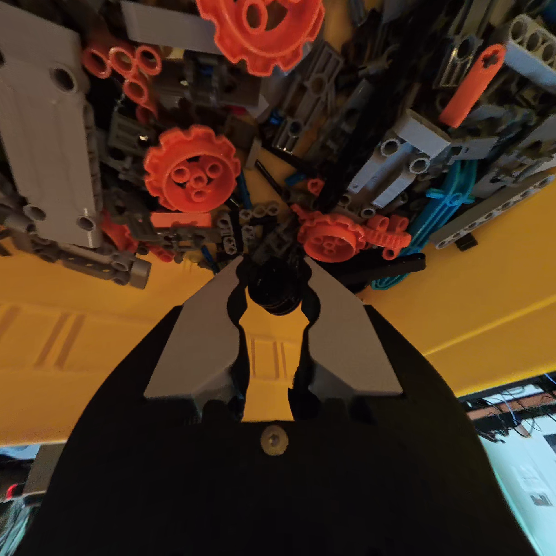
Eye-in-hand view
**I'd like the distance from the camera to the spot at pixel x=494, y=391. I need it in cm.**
116.1 cm.

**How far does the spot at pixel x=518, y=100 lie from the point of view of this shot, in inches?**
3.8 in.

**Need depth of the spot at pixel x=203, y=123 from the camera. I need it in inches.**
3.7 in.

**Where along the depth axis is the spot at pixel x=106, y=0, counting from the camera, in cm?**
6.9 cm.

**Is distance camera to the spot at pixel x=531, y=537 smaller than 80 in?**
Nope.

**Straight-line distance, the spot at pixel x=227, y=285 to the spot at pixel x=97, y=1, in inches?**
3.8 in.

